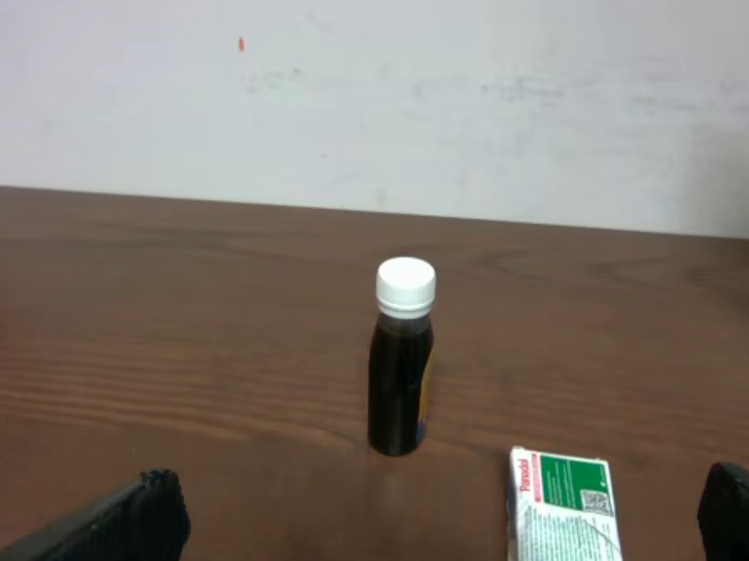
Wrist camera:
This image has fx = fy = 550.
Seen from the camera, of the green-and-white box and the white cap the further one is the white cap.
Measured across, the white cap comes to 2.8 cm.
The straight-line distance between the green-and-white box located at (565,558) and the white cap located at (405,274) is 14.8 cm.
